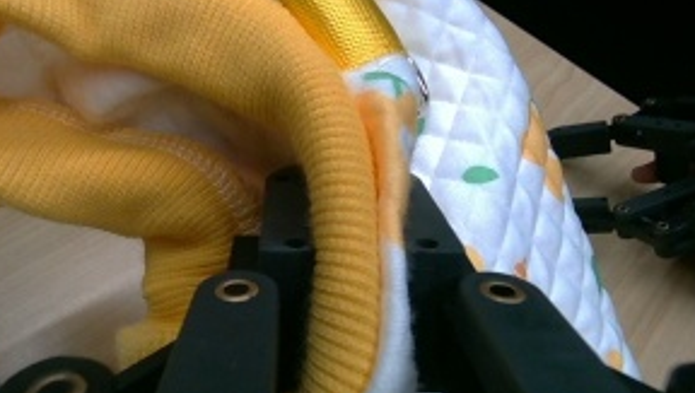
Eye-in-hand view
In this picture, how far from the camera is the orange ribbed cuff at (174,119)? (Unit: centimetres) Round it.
approx. 11 centimetres
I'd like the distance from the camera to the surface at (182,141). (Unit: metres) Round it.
approx. 0.11 metres
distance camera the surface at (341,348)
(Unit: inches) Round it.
approx. 3 inches
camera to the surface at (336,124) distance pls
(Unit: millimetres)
approx. 83 millimetres
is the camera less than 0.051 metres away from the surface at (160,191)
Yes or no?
no
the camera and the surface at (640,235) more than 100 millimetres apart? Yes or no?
yes
